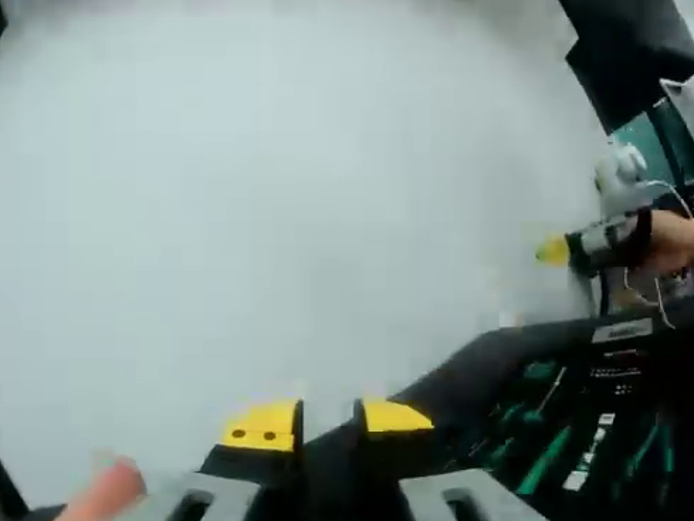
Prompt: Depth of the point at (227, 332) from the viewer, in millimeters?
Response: Approximately 467 millimeters

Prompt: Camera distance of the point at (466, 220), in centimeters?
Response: Approximately 79.3 centimeters

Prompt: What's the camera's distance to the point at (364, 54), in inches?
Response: Approximately 30.9 inches

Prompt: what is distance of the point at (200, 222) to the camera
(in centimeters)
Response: Approximately 48.5 centimeters

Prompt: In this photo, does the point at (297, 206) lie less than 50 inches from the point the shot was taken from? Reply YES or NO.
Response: YES

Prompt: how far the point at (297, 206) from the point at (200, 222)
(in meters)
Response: Approximately 0.189 meters

